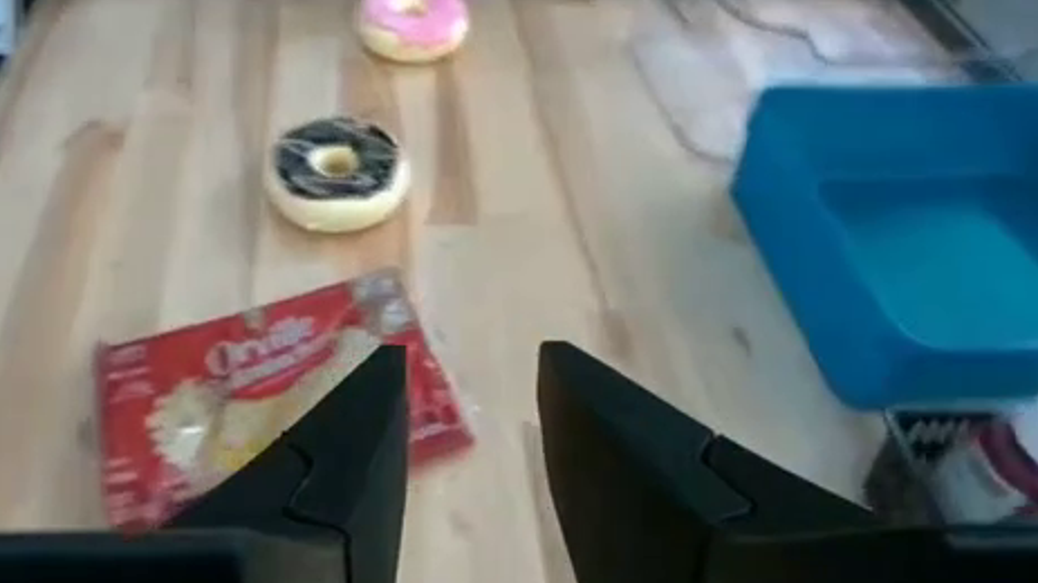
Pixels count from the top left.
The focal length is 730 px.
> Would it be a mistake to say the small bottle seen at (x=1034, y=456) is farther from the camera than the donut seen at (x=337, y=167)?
Yes.
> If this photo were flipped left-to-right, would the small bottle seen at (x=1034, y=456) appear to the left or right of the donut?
Left.
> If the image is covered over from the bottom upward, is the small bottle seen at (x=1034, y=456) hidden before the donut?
Yes.
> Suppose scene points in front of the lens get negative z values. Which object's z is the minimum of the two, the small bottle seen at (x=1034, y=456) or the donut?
The donut.
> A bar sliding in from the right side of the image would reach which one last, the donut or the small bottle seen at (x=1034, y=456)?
The donut.
